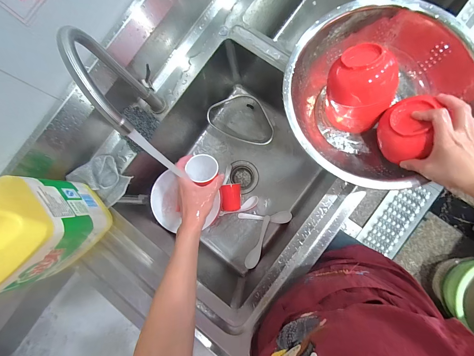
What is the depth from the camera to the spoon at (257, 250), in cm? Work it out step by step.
Edges: (269, 217), (247, 268)
True size across the view ≈ 17.5 cm
Apparent size = √((269 - 247)² + (268 - 217)²) = 56 px
Focal length ≈ 240 px
Depth = focal length · true size / apparent size = 240 · 17.5 / 56 = 75.0 cm
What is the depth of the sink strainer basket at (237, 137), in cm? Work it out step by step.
Edges: (207, 109), (274, 134)
True size across the view ≈ 23.1 cm
Apparent size = √((274 - 207)² + (134 - 109)²) = 72 px
Depth = focal length · true size / apparent size = 240 · 23.1 / 72 = 77.0 cm
